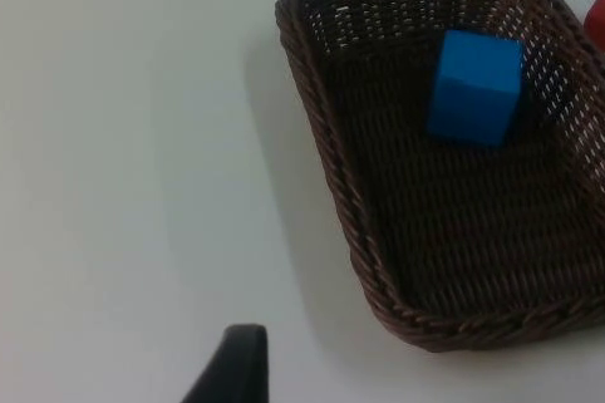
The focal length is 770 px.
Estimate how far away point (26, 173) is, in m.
0.521
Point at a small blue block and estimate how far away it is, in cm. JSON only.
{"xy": [477, 82], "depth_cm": 47.5}
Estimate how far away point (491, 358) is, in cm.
42.9
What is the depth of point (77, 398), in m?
0.418
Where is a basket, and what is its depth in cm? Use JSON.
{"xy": [547, 235], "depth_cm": 47.1}
